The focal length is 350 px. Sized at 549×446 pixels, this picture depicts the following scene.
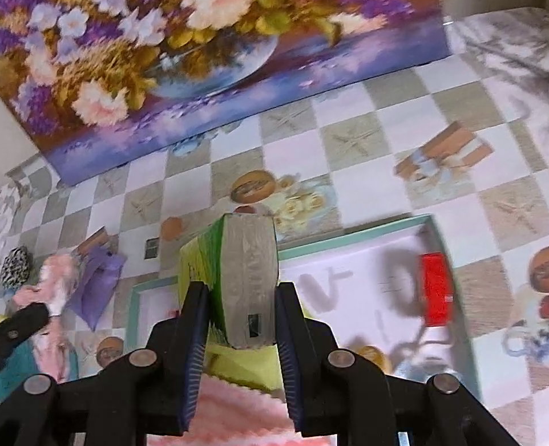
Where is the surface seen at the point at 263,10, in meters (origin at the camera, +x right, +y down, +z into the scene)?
(-0.006, -0.226, 0.326)

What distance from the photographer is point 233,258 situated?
0.380 feet

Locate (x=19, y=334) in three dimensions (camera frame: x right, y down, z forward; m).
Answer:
(-0.162, 0.077, 0.175)

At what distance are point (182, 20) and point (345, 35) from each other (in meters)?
0.182

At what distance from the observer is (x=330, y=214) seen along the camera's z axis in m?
0.329

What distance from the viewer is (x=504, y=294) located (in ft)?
0.792

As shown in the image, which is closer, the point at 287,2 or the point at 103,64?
the point at 287,2

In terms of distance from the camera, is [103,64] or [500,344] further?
[103,64]

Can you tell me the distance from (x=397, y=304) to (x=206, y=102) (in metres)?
0.314

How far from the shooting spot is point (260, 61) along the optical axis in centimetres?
37.0

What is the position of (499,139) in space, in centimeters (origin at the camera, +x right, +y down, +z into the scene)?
(22.9, -7.8, 29.4)

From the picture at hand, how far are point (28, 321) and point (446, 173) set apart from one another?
0.365 metres

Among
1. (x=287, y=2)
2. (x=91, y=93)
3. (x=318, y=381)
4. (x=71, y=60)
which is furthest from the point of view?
(x=91, y=93)

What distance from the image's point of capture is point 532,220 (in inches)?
10.00

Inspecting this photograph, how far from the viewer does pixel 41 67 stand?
13.90 inches

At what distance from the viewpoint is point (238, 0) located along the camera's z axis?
31.7 cm

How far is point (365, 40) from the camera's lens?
348mm

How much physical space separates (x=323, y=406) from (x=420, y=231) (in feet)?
0.808

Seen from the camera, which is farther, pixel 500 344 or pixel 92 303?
pixel 92 303

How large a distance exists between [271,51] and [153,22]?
140 millimetres

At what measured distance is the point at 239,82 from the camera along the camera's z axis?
388mm

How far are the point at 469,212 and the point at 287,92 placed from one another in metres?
0.246

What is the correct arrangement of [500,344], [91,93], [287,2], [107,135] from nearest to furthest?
[500,344], [287,2], [91,93], [107,135]
